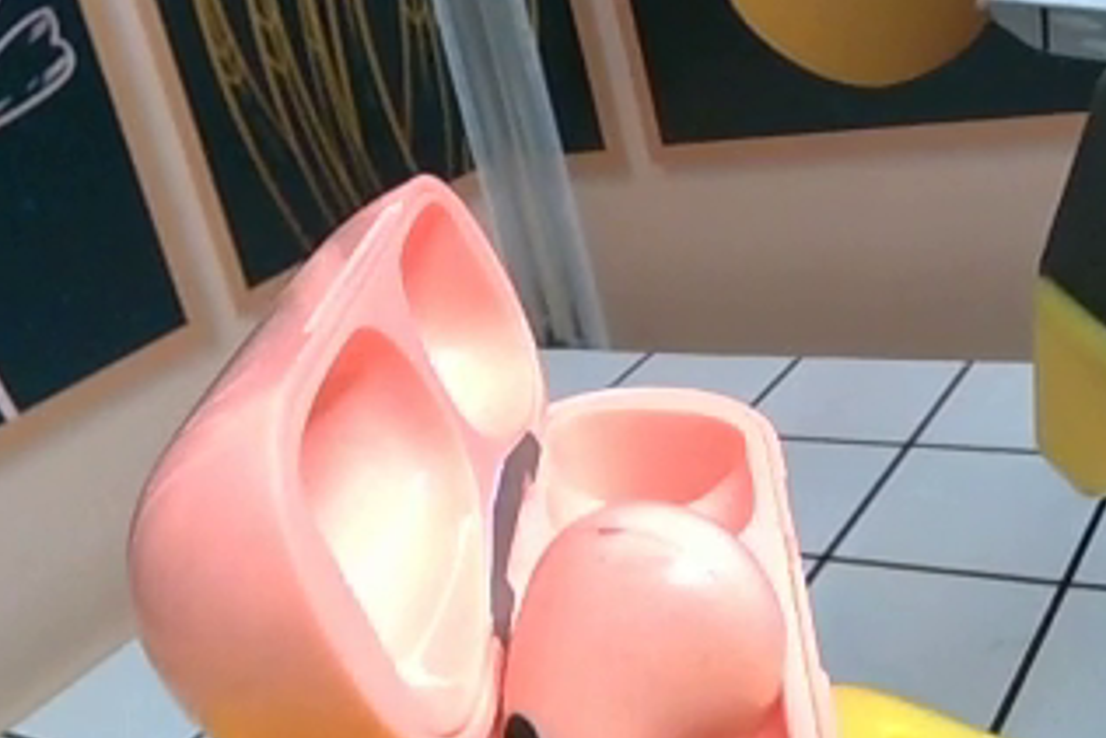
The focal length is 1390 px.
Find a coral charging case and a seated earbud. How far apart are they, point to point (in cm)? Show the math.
Coral charging case: at (309, 554), depth ~ 6.3 cm
Seated earbud: at (652, 634), depth ~ 7.1 cm
Gap in the image plane ~ 1.7 cm
Depth gap = 7.1 - 6.3 = 0.8 cm
Distance = sqrt(gap in the image plane**2 + depth gap**2) = sqrt(1.7**2 + 0.8**2) = 1.9 cm
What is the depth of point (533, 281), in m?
0.941
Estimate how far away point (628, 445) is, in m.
0.114
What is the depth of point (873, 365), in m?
0.754
